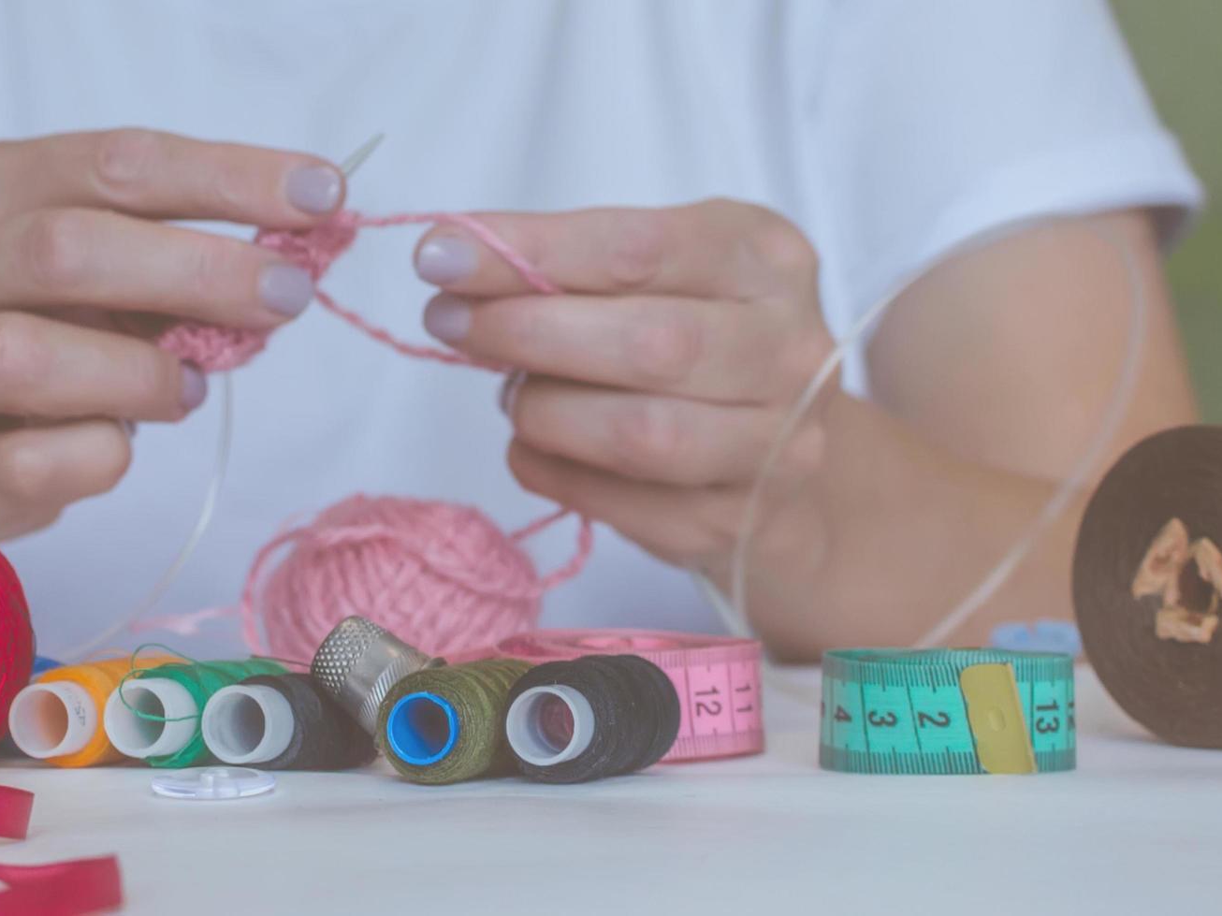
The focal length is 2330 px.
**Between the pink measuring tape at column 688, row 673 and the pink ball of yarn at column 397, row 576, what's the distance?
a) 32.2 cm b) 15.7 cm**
b

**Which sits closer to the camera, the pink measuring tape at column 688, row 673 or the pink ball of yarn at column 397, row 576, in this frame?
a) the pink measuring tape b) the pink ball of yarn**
a

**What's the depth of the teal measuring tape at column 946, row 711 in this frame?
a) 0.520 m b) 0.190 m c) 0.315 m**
a

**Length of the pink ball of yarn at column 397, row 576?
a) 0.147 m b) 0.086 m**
b

